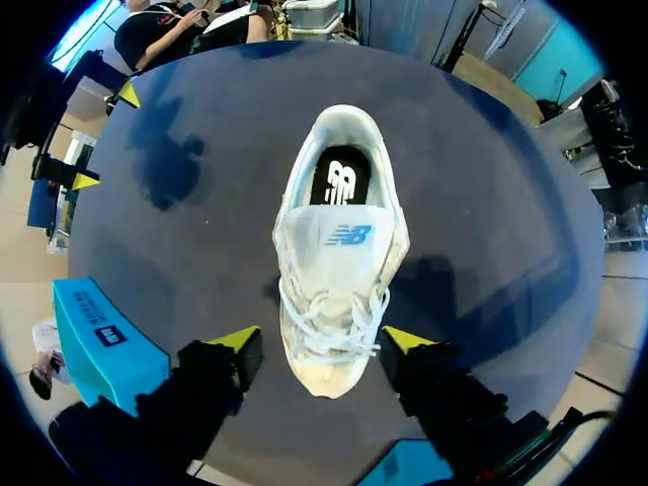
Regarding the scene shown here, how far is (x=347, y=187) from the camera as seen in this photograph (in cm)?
20.8

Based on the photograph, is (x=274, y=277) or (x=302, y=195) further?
(x=274, y=277)

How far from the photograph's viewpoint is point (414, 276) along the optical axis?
24.0 centimetres

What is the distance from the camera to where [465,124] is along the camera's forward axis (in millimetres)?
240

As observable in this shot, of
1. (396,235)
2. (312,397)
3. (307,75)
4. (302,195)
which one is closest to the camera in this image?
(396,235)

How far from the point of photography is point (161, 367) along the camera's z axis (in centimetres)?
24.6

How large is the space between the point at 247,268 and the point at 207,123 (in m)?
0.260

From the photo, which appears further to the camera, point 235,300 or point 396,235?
point 235,300

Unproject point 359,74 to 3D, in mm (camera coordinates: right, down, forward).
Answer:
(61, -281, 259)

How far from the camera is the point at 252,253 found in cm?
25.9

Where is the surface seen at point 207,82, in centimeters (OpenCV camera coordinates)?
(-23.4, -33.6, 28.8)

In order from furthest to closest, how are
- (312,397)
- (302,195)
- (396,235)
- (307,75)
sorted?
(307,75), (312,397), (302,195), (396,235)

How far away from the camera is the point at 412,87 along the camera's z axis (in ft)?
0.821

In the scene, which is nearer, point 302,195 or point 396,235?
point 396,235

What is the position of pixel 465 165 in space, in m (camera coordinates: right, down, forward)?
(0.203, -0.117, 0.239)

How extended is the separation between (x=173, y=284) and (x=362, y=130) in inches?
12.74

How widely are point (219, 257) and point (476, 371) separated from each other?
413mm

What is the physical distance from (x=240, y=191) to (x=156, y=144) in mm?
257

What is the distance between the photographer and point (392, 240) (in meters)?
0.141

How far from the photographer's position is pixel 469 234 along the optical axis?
235 mm

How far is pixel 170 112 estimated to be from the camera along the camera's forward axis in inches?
11.55

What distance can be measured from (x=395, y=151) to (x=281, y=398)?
373mm

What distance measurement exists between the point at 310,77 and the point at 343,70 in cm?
5.7
